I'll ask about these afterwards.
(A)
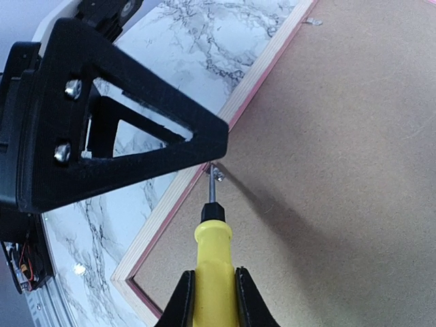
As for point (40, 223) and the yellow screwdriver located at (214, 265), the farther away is point (40, 223).
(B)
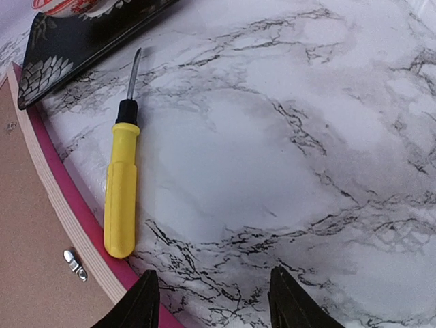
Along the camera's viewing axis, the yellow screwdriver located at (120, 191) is 128 mm out.
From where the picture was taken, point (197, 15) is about 168 mm away.
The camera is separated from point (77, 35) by 195 mm.
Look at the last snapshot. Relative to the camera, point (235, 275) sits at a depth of 117 mm.
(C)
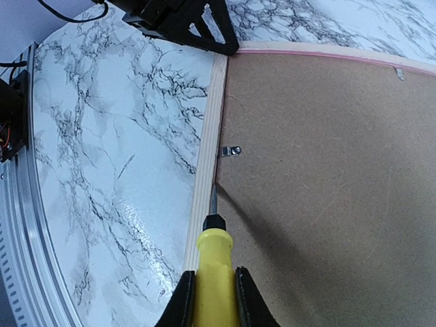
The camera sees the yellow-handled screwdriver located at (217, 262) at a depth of 91 mm.
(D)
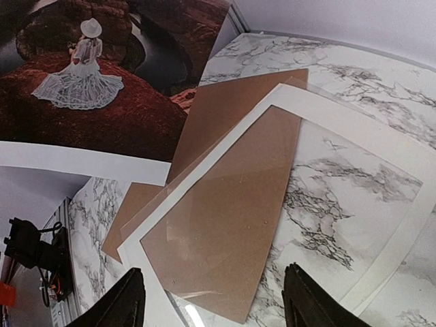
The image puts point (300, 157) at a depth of 290 mm.
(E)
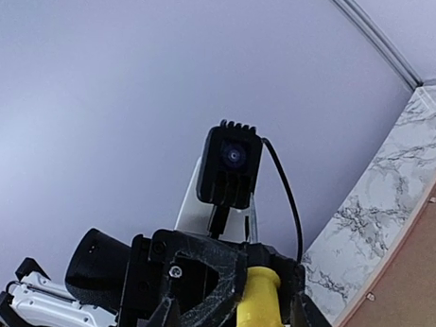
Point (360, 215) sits 575 mm from the camera.
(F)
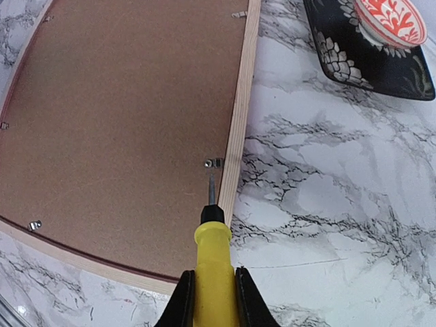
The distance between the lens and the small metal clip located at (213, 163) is 216 mm.
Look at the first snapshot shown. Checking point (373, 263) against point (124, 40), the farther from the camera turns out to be point (124, 40).
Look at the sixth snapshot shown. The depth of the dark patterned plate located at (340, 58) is 232 mm.
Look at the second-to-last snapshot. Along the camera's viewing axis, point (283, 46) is 637 mm out.
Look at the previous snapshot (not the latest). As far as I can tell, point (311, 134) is 668 mm from the camera.
